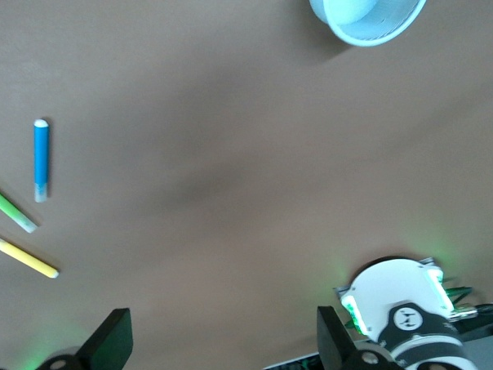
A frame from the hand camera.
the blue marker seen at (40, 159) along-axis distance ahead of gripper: 28 cm
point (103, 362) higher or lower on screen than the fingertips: lower
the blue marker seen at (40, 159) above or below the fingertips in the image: above
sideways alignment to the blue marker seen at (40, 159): 27 cm to the left
